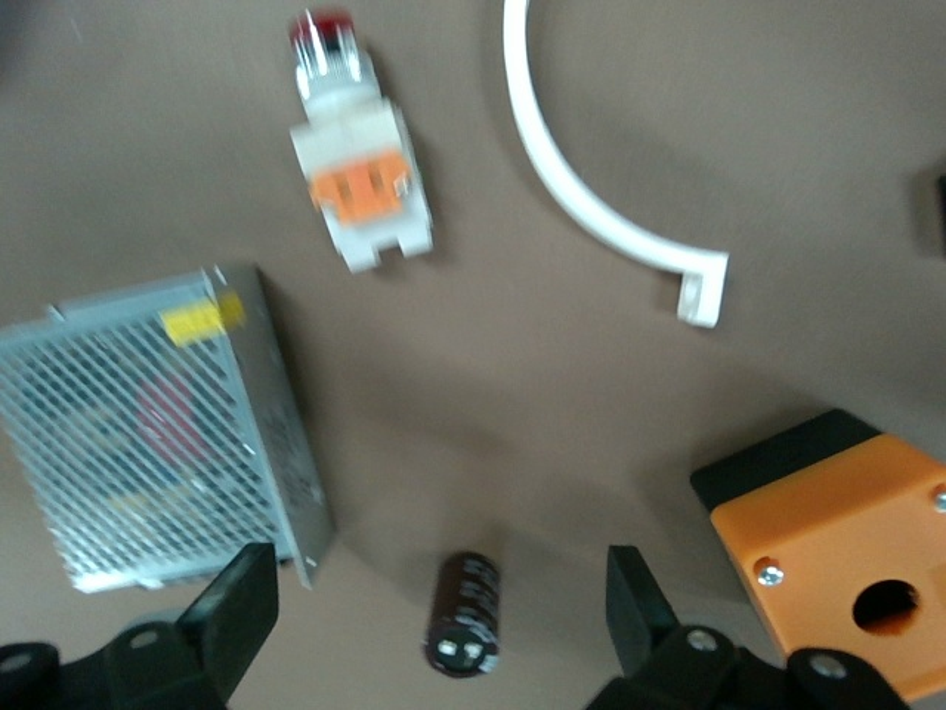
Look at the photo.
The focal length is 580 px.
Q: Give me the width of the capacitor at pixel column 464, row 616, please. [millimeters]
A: approx. 28 mm
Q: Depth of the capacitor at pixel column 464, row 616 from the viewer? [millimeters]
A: approx. 221 mm
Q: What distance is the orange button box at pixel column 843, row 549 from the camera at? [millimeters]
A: approx. 184 mm
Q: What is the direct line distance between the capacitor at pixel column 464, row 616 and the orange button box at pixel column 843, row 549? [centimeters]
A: approx. 13.4 cm
